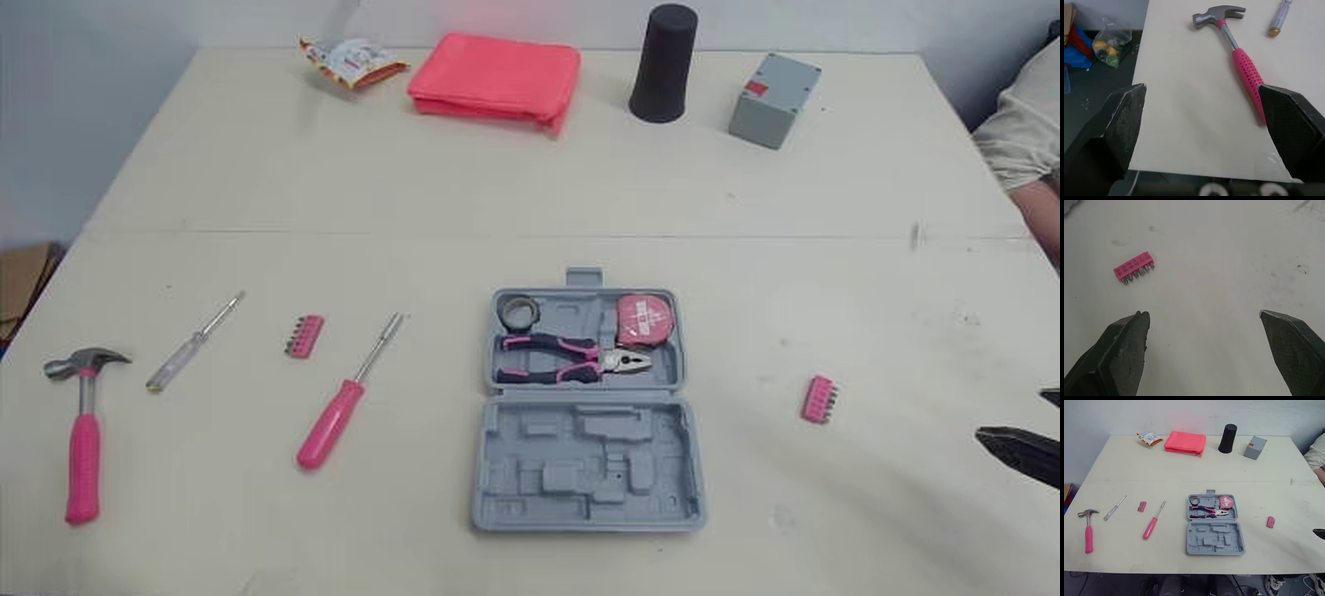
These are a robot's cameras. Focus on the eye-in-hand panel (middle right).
viewer distance to the pink bit strip at column 1134, row 269:
18.4 centimeters
the spot at pixel column 1107, row 330 distance to camera:
6.6 centimeters
camera-to-spot at pixel column 1250, row 272 distance:
20.6 centimeters
the spot at pixel column 1291, row 362 ↔ the spot at pixel column 1107, row 330 distance:
8.1 centimeters
